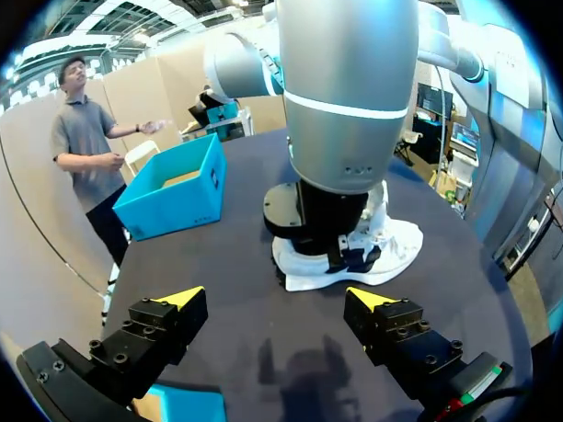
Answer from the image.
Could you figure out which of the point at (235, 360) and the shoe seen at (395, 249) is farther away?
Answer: The shoe seen at (395, 249)
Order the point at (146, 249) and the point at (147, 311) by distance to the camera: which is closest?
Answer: The point at (147, 311)
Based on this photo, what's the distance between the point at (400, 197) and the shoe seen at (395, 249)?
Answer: 24.4 cm
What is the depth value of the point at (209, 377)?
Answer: 20.9 cm
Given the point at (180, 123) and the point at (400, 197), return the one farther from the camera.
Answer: The point at (180, 123)
